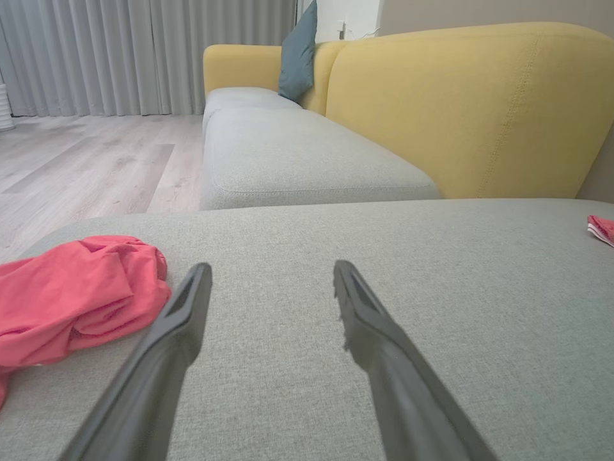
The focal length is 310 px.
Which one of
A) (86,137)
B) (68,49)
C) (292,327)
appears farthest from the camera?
(68,49)

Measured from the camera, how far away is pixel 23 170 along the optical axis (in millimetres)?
1593

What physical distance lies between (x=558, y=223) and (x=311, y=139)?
639mm

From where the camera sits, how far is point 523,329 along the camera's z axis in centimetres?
28.7

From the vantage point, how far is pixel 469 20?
45.46 inches

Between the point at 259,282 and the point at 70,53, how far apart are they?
3974 mm

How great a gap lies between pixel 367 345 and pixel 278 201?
598mm

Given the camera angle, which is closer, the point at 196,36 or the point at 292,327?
the point at 292,327

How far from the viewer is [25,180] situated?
4.802 feet

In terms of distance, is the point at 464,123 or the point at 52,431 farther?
the point at 464,123

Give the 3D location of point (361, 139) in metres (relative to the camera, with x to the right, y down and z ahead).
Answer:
(0.176, -0.301, 1.071)

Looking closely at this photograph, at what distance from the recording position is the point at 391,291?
313 mm

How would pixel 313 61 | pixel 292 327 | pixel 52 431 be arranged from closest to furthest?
pixel 52 431 < pixel 292 327 < pixel 313 61

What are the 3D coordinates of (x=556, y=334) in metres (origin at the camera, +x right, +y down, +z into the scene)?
(0.217, 0.091, 0.285)

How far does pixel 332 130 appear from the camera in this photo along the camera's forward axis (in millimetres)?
1122

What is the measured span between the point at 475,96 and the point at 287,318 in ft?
2.354

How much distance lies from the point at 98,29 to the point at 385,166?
3607 mm

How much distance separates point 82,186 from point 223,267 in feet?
5.110

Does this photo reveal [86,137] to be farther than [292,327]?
Yes

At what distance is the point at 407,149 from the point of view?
97.5 cm

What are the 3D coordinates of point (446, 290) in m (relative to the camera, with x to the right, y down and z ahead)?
(0.138, 0.060, 0.322)

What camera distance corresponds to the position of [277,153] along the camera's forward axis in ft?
2.595

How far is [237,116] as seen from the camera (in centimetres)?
127.3
